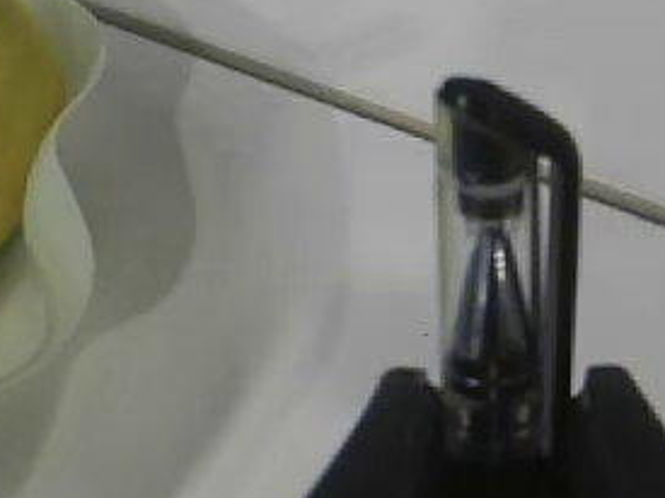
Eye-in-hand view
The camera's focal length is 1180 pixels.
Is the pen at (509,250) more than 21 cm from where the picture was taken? No.
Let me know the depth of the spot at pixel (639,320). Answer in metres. 0.28 m or so.
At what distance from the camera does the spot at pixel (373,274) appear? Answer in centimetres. I'd estimate 31 cm.
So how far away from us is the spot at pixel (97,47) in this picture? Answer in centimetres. I'd estimate 30 cm.
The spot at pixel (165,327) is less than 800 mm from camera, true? Yes.
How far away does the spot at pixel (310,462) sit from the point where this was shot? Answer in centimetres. Its depth is about 29 cm.
